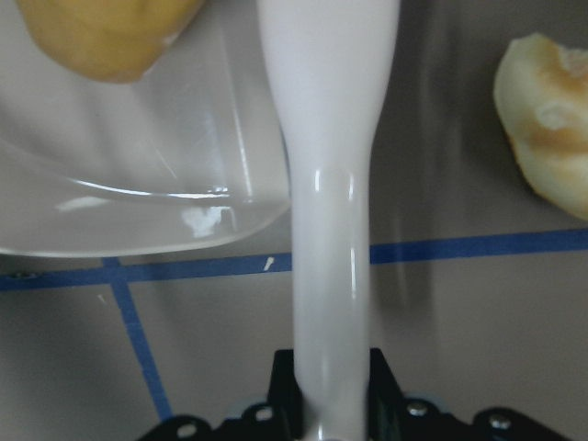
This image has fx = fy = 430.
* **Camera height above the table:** 7.0 inches.
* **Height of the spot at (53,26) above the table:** 1.1 inches.
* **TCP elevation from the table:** 2.0 inches.
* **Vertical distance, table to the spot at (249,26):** 0.0 inches.
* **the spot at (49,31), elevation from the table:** 1.0 inches.
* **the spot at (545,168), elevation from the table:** 0.9 inches.
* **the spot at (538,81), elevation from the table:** 1.0 inches.
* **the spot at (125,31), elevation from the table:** 1.1 inches.
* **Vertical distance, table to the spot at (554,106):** 1.1 inches.
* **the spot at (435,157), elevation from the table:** 0.0 inches.
